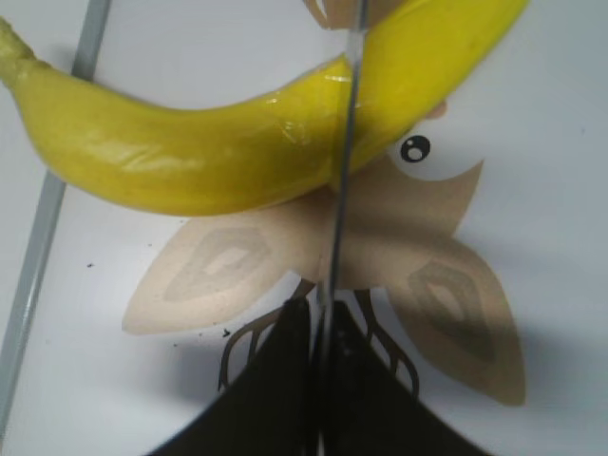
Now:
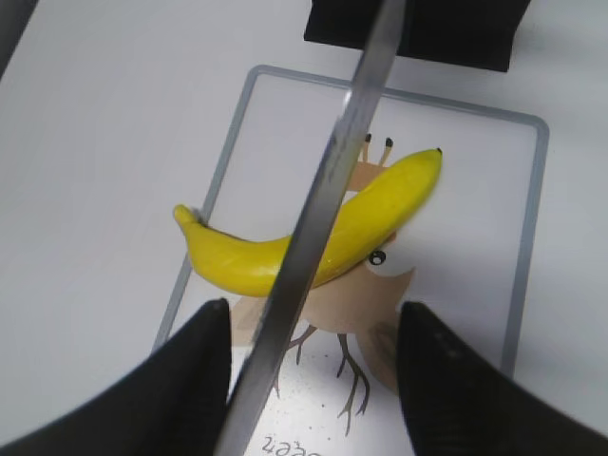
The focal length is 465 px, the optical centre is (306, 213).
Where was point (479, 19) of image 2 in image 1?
out of view
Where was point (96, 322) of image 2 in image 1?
out of view
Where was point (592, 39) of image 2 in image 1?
out of view
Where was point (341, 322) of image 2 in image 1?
[359, 269]
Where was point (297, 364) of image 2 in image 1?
hidden
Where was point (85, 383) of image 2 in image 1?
out of view
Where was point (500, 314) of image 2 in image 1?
out of view
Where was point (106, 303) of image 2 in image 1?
out of view
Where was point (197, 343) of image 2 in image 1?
on the gripper
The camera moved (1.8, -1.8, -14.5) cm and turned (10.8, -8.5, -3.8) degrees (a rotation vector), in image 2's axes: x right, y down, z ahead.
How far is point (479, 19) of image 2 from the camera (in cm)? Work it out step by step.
Same point in image 1: out of view, so can't triangulate
Depth by eye ≈ 31.9 cm
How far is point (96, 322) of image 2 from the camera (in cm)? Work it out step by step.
Same point in image 1: out of view, so can't triangulate
Depth by eye ≈ 31.8 cm
